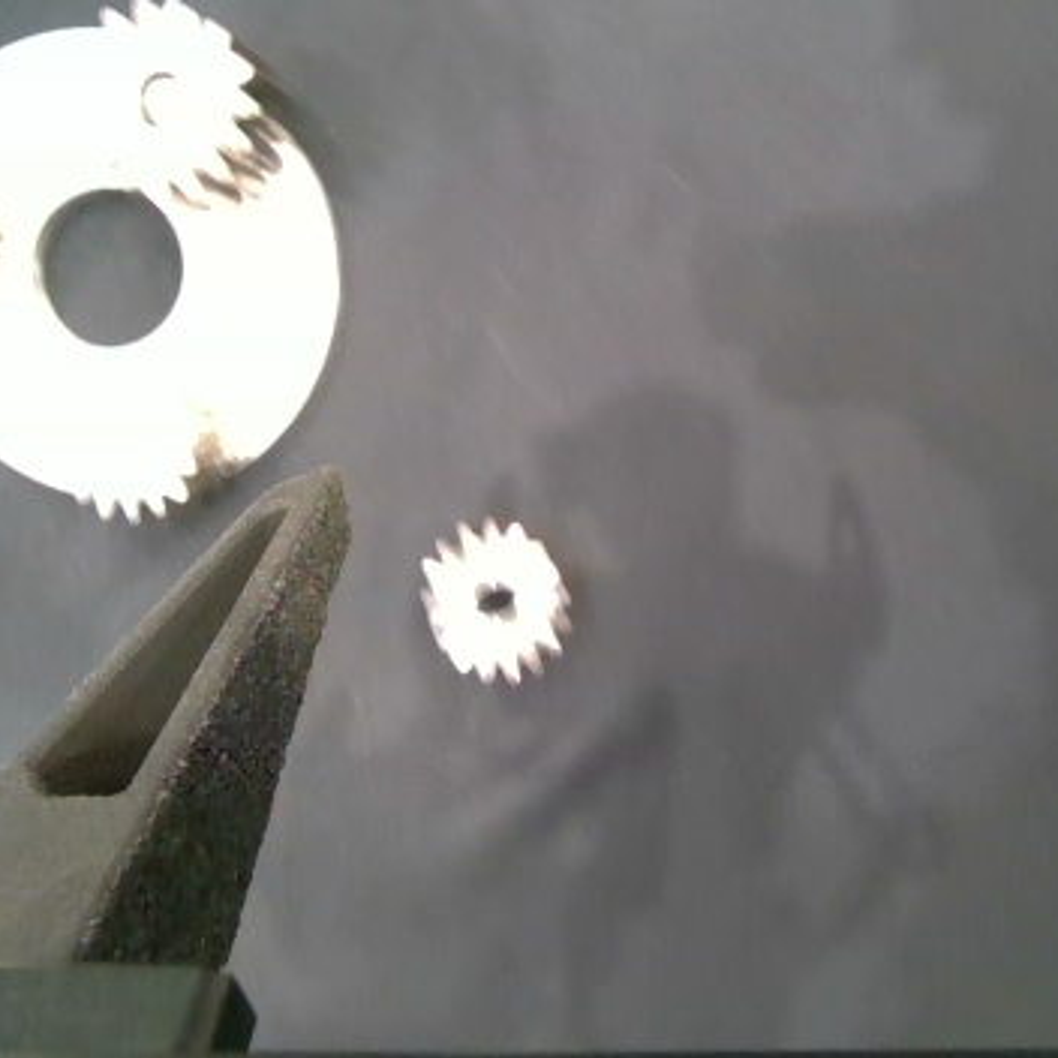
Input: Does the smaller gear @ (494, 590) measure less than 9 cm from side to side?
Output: yes
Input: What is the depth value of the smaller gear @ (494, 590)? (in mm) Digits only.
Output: 293
